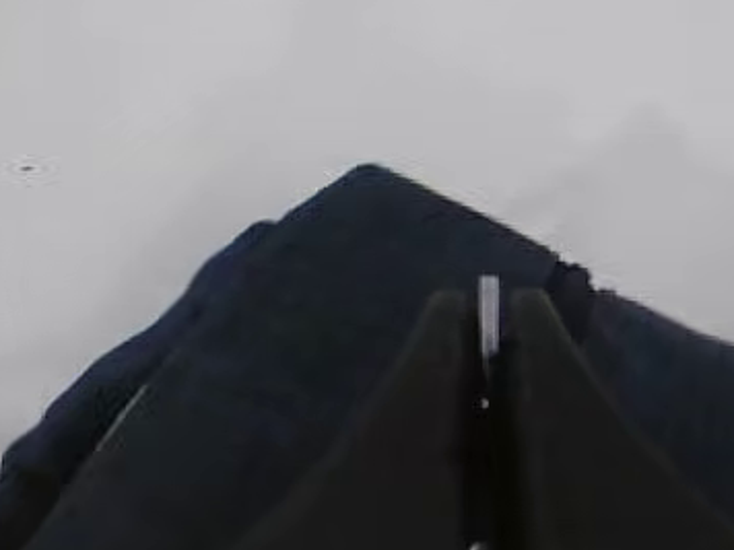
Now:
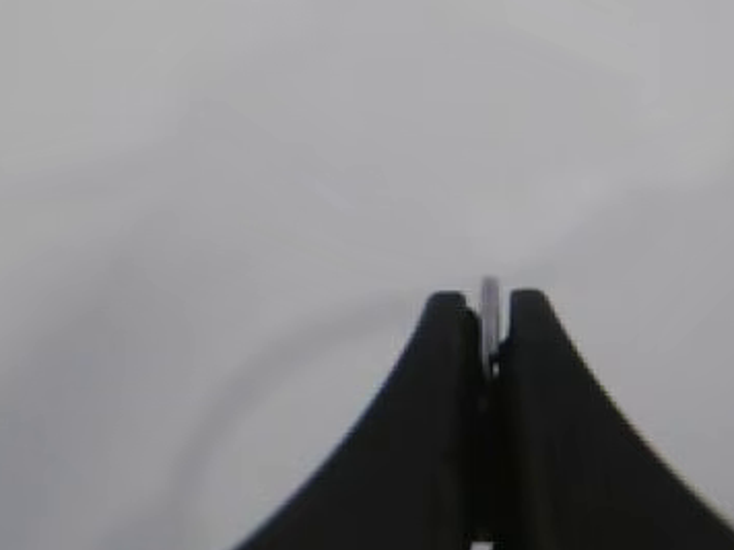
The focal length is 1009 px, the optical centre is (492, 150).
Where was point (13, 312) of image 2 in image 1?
[168, 252]
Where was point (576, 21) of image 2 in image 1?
[607, 26]
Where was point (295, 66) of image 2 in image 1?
[381, 64]
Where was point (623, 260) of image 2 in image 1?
[651, 202]
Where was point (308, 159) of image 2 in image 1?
[396, 134]
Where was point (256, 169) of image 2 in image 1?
[355, 143]
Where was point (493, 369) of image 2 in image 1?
on the gripper
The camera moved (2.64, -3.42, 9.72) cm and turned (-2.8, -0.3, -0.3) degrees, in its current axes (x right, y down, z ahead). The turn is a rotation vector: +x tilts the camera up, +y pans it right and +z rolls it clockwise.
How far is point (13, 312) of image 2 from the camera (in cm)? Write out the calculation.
In image 1: (168, 252)
Lens distortion: small
With the camera's turn undone = (168, 252) rotated by (2.8, 0.3, 0.3) degrees = (175, 201)
Disparity in x = 175 − 13 = 162 px
Pixels from centre = 175 − 492 = -317 px
Depth = (focal length × move right − pixels from centre × move ahead) / disparity = (1009 × 2.64 − (-317) × 9.72) / 162 = (2663.76 − (-3081.24)) / 162 = 5745 / 162 = 35.5 cm
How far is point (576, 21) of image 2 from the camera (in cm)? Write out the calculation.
In image 1: (607, 26)
Lens distortion: small
With the camera's turn undone = (607, 26) rotated by (2.8, 0.3, 0.3) degrees = (614, -24)
Disparity in y = -24 − 21 = -45 px
Pixels from centre = -24 − 150 = -174 px
Depth = (focal length × move down − pixels from centre × move ahead) / disparity = (1009 × (-3.42) − (-174) × 9.72) / (-45) = (-3450.78 − (-1691.28)) / (-45) = -1759.5 / (-45) = 39.1 cm
